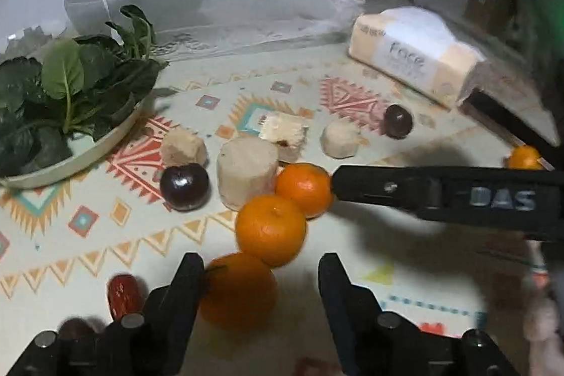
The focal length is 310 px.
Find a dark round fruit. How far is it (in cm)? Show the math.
Location: (183, 186)
Opposite edges: (160, 191), (209, 183)
Apparent span = √((209 - 160)² + (191 - 183)²) = 50 px
True span ≈ 2.9 cm
Depth = focal length × true span / apparent span = 310 × 2.9 / 50 = 18.0 cm
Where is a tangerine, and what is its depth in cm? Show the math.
Location: (269, 226)
Opposite edges: (239, 211), (302, 245)
Apparent span = √((302 - 239)² + (245 - 211)²) = 72 px
True span ≈ 3.5 cm
Depth = focal length × true span / apparent span = 310 × 3.5 / 72 = 15.1 cm
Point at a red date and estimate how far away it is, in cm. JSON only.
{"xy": [125, 297], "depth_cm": 12.5}
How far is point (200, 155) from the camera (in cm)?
18.7
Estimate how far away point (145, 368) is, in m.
0.066
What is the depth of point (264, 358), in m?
0.127
